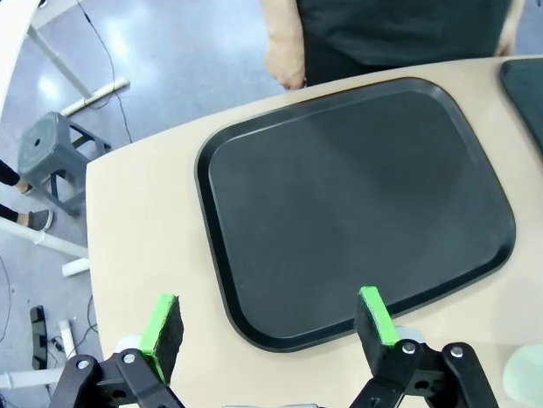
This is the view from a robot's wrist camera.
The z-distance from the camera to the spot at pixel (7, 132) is 173.1 cm.
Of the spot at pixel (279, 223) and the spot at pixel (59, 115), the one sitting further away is the spot at pixel (59, 115).
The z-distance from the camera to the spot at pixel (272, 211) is 34.4 cm.
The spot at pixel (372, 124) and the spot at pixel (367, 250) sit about 15.5 cm from each other.
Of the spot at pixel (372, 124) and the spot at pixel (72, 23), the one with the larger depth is the spot at pixel (72, 23).
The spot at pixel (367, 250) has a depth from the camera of 31.8 cm.
